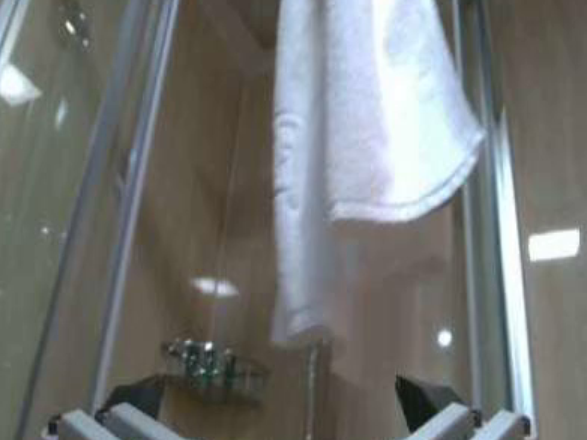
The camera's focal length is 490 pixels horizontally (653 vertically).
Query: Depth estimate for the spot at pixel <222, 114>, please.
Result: 65.1in.
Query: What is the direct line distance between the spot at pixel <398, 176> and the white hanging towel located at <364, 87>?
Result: 3.0in.
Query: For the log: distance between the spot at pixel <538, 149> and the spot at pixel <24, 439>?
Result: 49.1in.
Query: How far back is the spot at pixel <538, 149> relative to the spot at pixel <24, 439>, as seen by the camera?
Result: 31.2in.
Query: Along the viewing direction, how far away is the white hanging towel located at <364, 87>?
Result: 18.9in.
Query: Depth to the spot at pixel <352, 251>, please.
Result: 18.4in.
